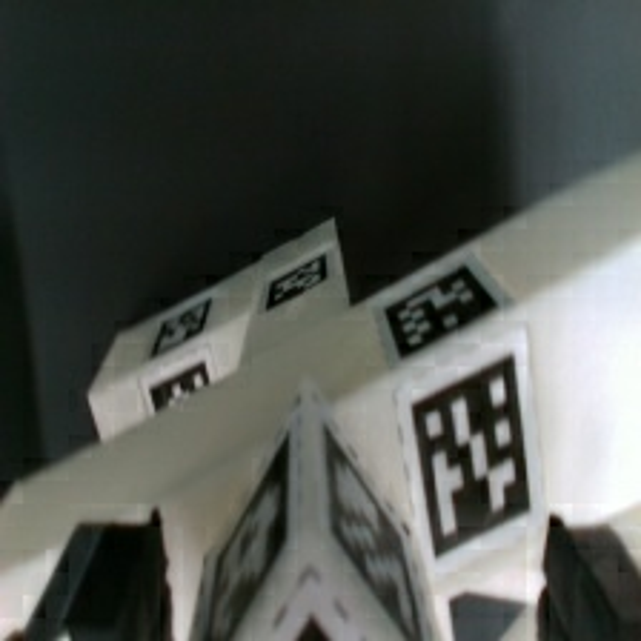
### Depth of the point at (x=141, y=376) from the viewer? I need it in m.
I'd say 0.155 m.

### Depth of the point at (x=582, y=30) from the viewer? I need it in m.
I'd say 0.168 m.

### Depth of the point at (x=32, y=439) from the viewer? I need it in m.
I'd say 0.189 m.

### Depth of the point at (x=210, y=170) from the viewer? I need it in m.
I'd say 0.172 m.

### Depth of the point at (x=133, y=227) from the viewer? I need it in m.
I'd say 0.175 m.

